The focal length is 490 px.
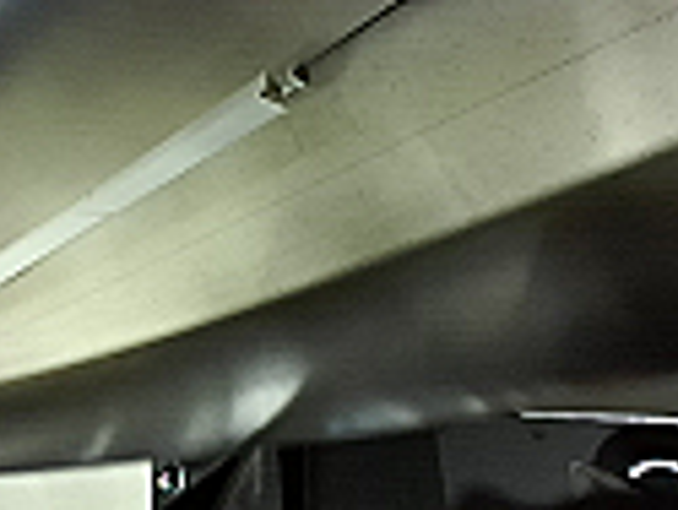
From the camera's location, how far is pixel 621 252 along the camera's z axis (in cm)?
23.2

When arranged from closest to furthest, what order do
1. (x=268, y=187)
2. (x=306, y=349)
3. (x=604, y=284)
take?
(x=604, y=284) < (x=306, y=349) < (x=268, y=187)

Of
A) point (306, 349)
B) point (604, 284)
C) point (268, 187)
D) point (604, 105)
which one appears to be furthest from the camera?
point (268, 187)

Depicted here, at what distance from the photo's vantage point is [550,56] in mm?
662

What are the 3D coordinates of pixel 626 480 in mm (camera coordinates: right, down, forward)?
(199, 157, 339)

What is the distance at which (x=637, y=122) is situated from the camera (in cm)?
61.6

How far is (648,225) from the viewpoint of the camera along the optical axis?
9.20 inches

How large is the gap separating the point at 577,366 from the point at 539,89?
54.2 centimetres

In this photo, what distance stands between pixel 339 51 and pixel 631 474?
706mm

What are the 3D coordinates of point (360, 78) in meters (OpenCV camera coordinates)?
(0.035, -0.287, 0.796)

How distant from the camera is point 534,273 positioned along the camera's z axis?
0.838ft

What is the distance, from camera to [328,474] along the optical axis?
0.56 meters

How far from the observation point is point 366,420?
30.8 cm

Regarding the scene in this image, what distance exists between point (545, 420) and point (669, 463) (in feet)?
0.27

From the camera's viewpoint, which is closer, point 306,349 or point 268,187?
point 306,349

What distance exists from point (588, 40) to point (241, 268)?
26.00 inches

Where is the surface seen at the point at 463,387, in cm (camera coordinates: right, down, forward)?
(6.7, 7.1, 26.3)

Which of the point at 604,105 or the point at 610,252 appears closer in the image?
the point at 610,252

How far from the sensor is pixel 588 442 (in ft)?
1.23

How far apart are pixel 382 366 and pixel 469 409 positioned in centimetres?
5.5

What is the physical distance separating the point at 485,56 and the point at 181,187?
63.0 centimetres

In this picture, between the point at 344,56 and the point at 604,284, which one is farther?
the point at 344,56

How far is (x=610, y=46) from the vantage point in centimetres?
62.8
